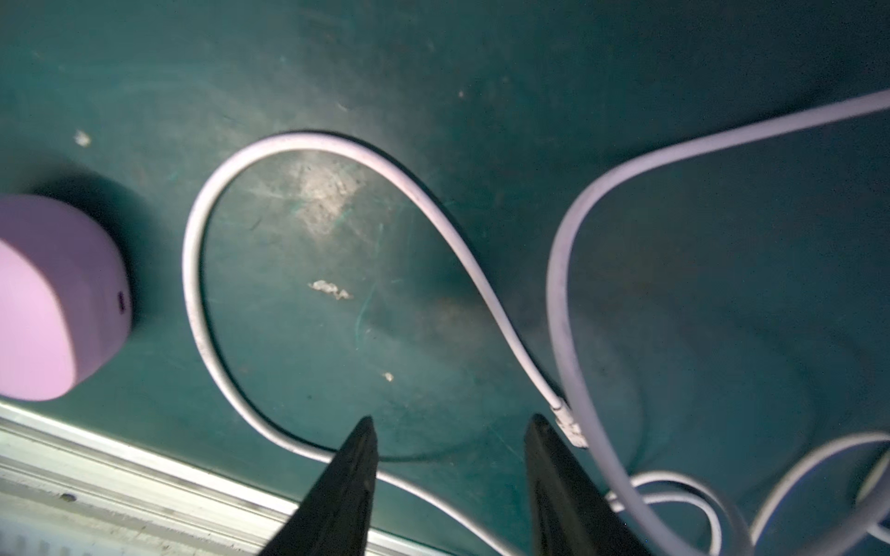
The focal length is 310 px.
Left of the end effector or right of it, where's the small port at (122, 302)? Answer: Left
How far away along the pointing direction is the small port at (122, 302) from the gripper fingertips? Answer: 1.0 in
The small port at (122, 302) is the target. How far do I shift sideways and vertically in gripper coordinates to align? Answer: 4.5 in to the left; 1.1 in up
